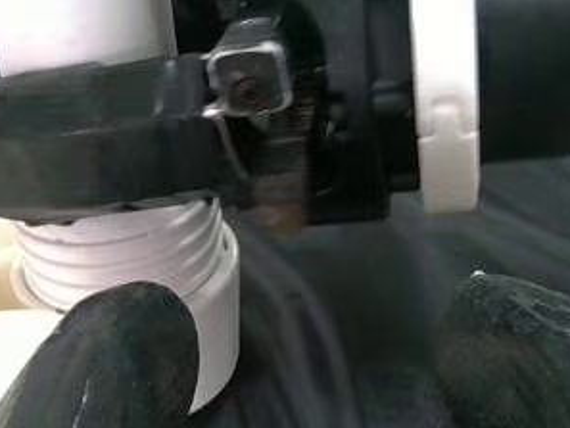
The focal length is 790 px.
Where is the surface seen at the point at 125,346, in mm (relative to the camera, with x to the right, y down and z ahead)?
(-16, 13, 78)

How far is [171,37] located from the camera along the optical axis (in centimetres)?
15.0

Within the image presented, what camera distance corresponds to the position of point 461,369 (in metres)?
0.10

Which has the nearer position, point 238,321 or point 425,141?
point 425,141

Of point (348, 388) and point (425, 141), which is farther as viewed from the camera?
point (348, 388)

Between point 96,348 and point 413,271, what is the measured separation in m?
0.15

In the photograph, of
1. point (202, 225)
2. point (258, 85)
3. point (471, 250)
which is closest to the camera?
point (258, 85)

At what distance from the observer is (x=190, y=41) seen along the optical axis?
0.510 ft

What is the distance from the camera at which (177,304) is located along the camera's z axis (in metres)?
0.10

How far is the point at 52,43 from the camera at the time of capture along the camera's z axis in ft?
0.45

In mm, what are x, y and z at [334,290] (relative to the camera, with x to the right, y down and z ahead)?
(13, 21, 210)

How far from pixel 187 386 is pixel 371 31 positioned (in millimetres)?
64

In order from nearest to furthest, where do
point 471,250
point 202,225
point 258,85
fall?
1. point 258,85
2. point 202,225
3. point 471,250

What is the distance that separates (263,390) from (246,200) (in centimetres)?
6.2

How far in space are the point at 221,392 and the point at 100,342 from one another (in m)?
0.10

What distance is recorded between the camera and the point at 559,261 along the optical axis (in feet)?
0.75

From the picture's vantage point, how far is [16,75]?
0.446 feet

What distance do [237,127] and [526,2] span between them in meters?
0.05

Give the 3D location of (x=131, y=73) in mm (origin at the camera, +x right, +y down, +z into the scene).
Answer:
(-24, -22, 125)

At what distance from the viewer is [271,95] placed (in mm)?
122

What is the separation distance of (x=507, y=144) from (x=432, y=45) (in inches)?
1.07

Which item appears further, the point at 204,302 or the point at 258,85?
the point at 204,302

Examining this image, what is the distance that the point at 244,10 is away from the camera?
132 millimetres
